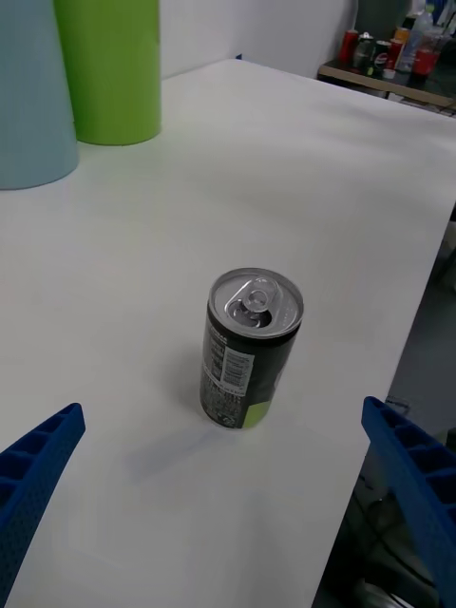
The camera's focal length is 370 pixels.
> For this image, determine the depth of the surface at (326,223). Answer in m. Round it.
Around 0.45 m.
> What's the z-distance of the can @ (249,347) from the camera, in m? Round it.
Around 0.19 m.
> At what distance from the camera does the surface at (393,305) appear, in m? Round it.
Around 0.36 m.
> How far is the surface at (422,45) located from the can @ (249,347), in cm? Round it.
Around 172 cm.
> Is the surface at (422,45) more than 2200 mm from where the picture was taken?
No.
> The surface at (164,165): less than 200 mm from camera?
No.
